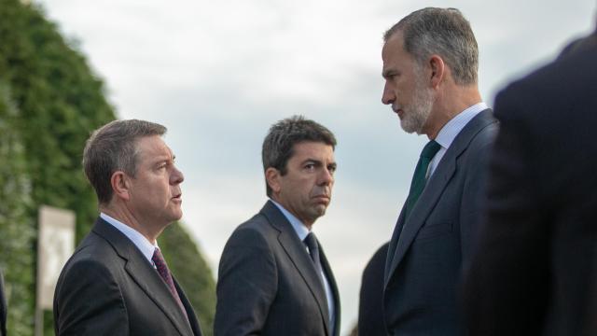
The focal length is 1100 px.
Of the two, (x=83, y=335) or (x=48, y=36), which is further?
(x=48, y=36)

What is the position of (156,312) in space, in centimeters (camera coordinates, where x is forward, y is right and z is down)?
(477, -62, 63)

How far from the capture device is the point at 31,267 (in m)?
16.5

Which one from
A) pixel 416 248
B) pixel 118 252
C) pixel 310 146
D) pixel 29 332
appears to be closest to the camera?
pixel 416 248

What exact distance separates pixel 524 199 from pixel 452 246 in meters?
1.86

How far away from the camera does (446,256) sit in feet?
12.7

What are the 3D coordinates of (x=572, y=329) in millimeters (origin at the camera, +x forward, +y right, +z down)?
(2014, 503, 296)

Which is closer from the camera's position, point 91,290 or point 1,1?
point 91,290

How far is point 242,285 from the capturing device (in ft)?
18.9

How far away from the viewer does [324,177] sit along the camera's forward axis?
21.5ft

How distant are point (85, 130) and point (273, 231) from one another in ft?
43.0

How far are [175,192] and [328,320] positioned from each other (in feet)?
4.15

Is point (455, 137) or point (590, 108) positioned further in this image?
point (455, 137)

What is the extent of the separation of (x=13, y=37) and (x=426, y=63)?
1444cm

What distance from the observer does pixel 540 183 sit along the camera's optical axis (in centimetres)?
201

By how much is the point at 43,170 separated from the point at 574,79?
16313 millimetres

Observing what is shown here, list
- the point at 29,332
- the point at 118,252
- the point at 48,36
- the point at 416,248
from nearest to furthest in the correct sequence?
the point at 416,248, the point at 118,252, the point at 29,332, the point at 48,36

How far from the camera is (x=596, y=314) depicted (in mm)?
1966

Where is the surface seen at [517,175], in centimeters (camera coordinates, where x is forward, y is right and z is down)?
(203, 41, 1)

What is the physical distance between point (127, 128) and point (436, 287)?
6.69ft

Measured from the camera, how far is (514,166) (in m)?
2.04

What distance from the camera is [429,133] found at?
4.31m

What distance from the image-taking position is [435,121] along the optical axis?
168 inches
